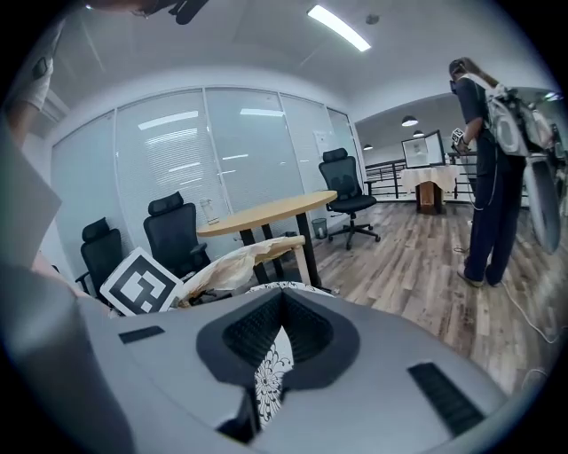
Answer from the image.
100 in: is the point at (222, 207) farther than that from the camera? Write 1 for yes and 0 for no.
0

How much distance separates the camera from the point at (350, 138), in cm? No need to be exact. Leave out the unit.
265

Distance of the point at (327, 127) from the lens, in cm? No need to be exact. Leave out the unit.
216

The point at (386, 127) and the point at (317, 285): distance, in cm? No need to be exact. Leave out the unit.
545

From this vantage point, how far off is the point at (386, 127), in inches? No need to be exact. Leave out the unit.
129

